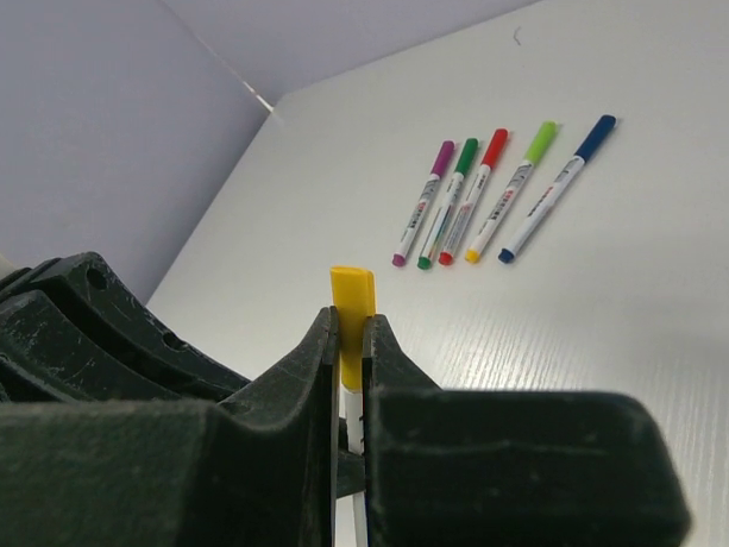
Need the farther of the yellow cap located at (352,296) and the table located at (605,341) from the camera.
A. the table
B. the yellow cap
A
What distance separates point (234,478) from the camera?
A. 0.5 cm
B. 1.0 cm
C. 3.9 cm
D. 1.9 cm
C
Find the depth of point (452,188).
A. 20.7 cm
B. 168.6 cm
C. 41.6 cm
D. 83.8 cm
C
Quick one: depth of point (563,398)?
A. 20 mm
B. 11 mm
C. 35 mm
C
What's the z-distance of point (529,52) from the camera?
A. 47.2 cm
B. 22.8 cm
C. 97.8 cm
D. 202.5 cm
A
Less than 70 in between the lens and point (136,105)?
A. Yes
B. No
A
